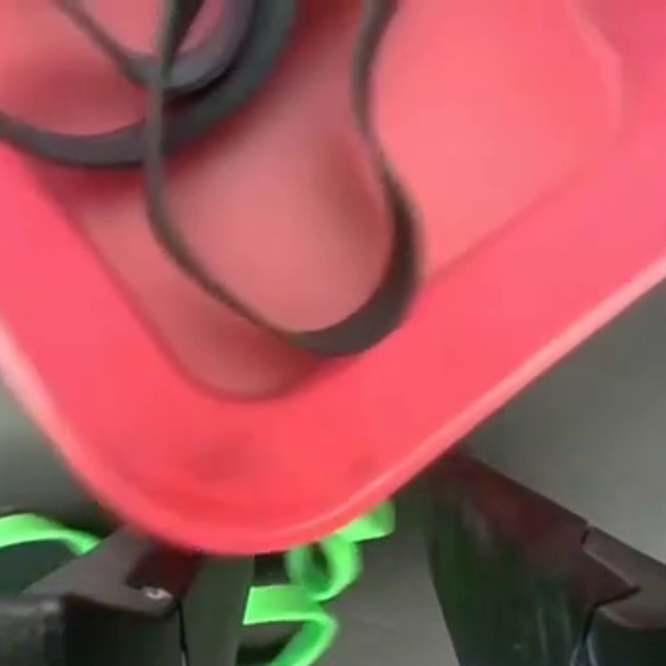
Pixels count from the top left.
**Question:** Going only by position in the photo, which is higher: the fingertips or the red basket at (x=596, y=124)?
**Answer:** The red basket at (x=596, y=124) is higher in the photo.

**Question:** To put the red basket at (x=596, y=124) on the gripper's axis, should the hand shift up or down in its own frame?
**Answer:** It's up in the gripper's frame.

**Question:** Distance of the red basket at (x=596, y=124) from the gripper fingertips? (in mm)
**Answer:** 90 millimeters in a straight line.

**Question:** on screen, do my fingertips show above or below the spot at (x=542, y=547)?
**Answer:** In the 2D image, the fingertips are above the spot at (x=542, y=547).

